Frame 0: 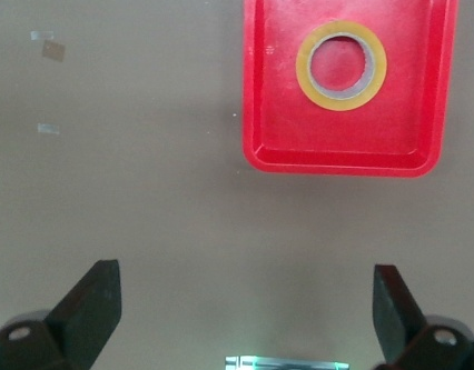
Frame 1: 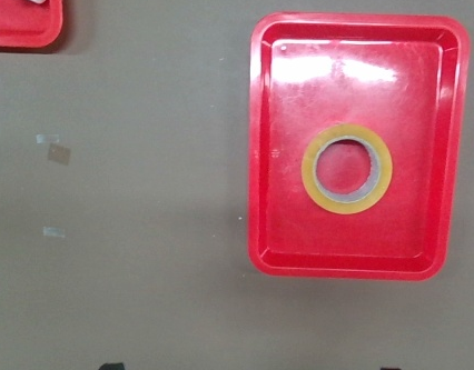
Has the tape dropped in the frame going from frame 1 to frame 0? no
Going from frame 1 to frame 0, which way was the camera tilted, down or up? down
